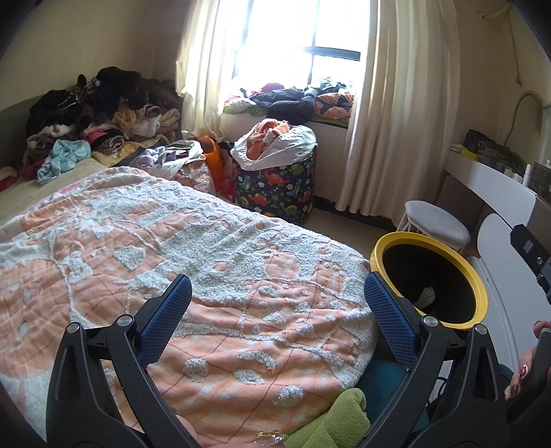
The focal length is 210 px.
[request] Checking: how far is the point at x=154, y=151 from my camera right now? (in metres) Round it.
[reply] 1.20
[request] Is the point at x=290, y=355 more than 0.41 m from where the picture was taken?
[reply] No
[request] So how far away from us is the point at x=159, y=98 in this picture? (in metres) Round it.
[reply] 1.32
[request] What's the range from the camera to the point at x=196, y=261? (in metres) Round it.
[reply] 0.29
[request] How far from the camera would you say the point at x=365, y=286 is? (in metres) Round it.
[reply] 0.11
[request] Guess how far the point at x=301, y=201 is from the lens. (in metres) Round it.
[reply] 1.26
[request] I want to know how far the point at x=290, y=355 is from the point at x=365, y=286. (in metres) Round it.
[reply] 0.13
